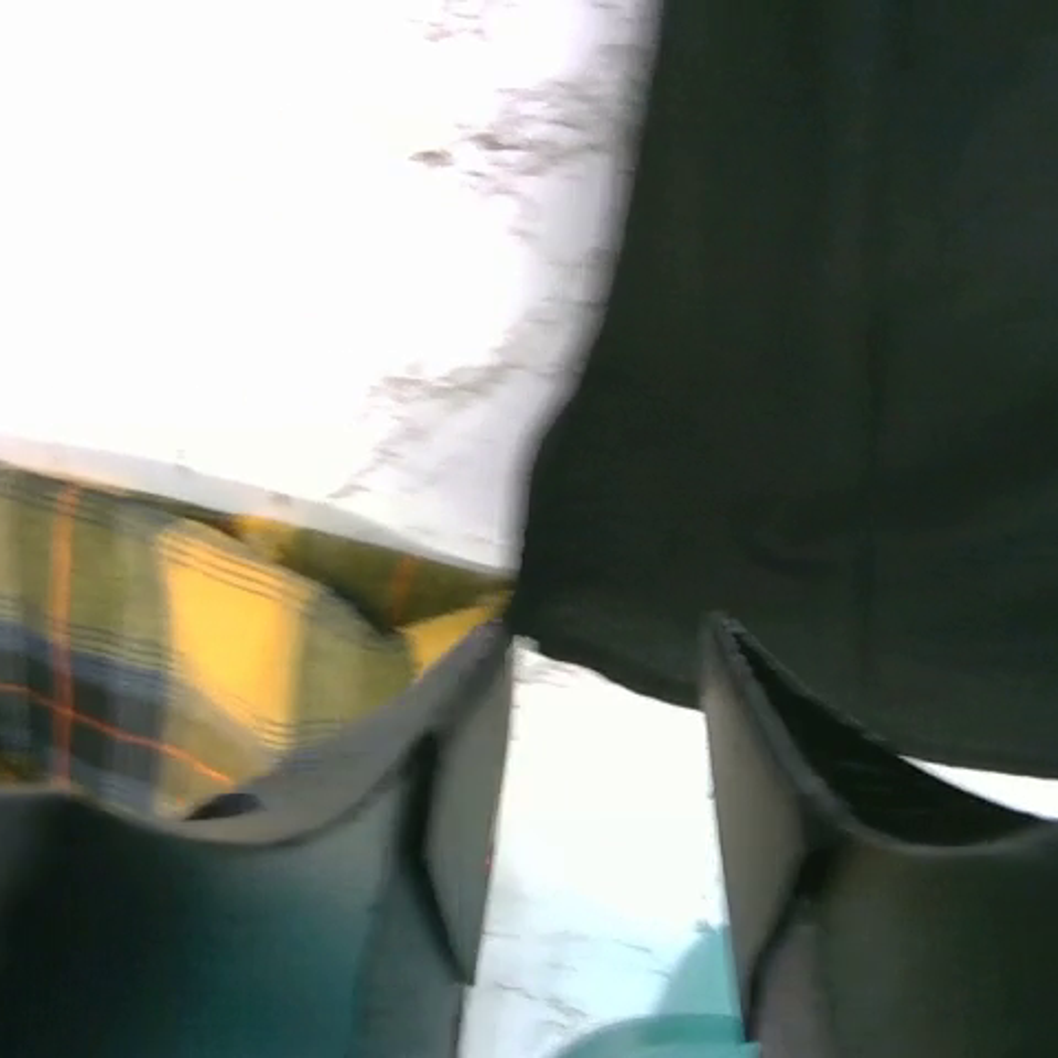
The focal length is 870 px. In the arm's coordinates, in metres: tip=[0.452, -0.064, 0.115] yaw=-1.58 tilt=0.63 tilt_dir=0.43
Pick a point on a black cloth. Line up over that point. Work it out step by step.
Black cloth: at (940, 397)
Where the gripper would land: (705, 501)
Error right in the picture ≈ 0.057 m
Error up in the picture ≈ 0.030 m
Picture right, in the arm's axes = (cos(yaw), sin(yaw)) = (cos(-1.58), sin(-1.58)) = (-0.009, -1.000)
Picture up, in the arm's axes = (-sin(yaw), cos(yaw)) = (1.000, -0.009)
Move = error right * picture right + error up * picture up = 0.057 * (-0.009, -1.000) + 0.030 * (1.000, -0.009) = (0.029, -0.057) m
New position = tip + move = (0.452, -0.064) + (0.029, -0.057) = (0.481, -0.121) m
Length of the move = sqrt(0.029^2 + (-0.057)^2) = 0.064 m
Lined up before moving (within 0.02 m)? 0.064 >= 0.02, so no
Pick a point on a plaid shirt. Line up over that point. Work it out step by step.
Plaid shirt: at (131, 649)
Where the gripper would land: (705, 501)
Error right in the picture ≈ -0.176 m
Error up in the picture ≈ -0.055 m
Picture right, in the arm's axes = (cos(yaw), sin(yaw)) = (cos(-1.58), sin(-1.58)) = (-0.009, -1.000)
Picture up, in the arm's axes = (-sin(yaw), cos(yaw)) = (1.000, -0.009)
Move = error right * picture right + error up * picture up = -0.176 * (-0.009, -1.000) + (-0.055) * (1.000, -0.009) = (-0.053, 0.176) m
New position = tip + move = (0.452, -0.064) + (-0.053, 0.176) = (0.399, 0.112) m
Length of the move = sqrt((-0.053)^2 + 0.176^2) = 0.184 m
Lined up before moving (within 0.02 m)? 0.184 >= 0.02, so no
